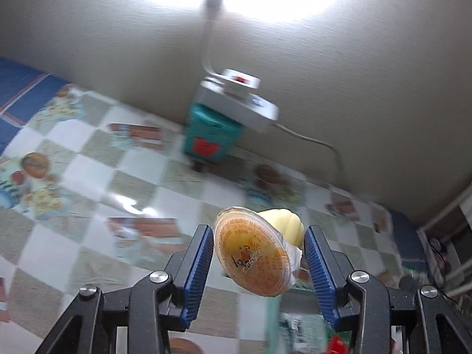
Find the true width of the teal box. Answer: 7.4 cm
Give the depth of the teal box relative to the camera. Answer: 34.9 cm
